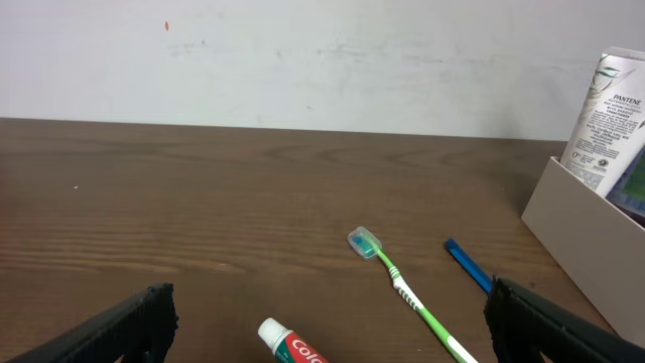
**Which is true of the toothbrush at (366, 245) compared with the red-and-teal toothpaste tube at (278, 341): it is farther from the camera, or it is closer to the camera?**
farther

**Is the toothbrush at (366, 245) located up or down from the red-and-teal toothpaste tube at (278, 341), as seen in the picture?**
up

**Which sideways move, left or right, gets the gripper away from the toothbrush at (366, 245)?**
left

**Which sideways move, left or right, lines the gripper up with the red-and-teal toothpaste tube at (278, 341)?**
left

